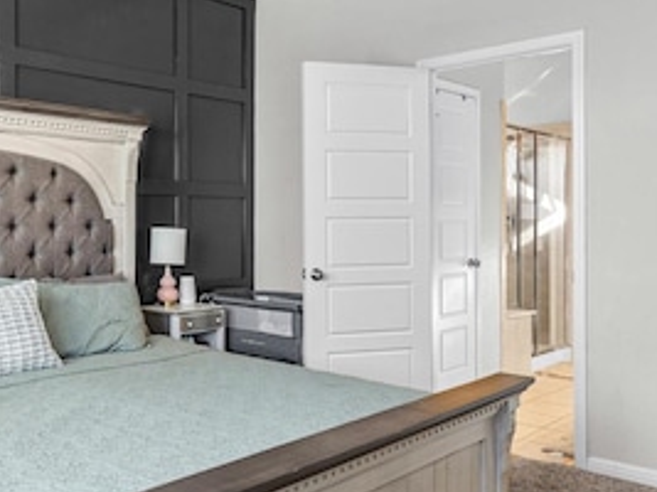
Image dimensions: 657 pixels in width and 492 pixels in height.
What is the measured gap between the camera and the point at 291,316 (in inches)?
164

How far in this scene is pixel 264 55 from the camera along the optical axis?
4832 millimetres

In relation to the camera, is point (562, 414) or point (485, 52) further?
point (562, 414)

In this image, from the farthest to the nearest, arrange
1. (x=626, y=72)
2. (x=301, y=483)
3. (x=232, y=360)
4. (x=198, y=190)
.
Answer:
(x=198, y=190) → (x=626, y=72) → (x=232, y=360) → (x=301, y=483)

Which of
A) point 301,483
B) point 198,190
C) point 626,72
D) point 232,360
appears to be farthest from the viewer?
point 198,190

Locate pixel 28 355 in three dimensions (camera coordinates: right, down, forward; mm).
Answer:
(-1136, 415, 2644)

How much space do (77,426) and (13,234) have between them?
1.56 metres

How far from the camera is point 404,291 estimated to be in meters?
4.32

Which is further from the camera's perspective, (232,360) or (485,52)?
(485,52)

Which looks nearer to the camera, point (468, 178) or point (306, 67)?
point (306, 67)

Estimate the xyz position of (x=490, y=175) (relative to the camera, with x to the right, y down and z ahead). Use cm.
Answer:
(106, -49, 539)

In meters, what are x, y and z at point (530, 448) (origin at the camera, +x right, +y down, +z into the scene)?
(1.01, 1.06, 4.18)

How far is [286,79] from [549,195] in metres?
3.10

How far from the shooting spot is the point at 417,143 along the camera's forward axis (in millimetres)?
4296

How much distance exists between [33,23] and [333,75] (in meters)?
1.60

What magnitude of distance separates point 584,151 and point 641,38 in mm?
549

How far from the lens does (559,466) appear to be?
3870 millimetres

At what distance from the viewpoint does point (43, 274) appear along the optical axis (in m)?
3.39

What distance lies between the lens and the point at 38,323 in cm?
276

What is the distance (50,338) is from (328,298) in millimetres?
1618

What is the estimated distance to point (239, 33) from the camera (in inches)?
188

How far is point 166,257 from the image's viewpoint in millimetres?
3969

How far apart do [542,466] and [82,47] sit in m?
3.12
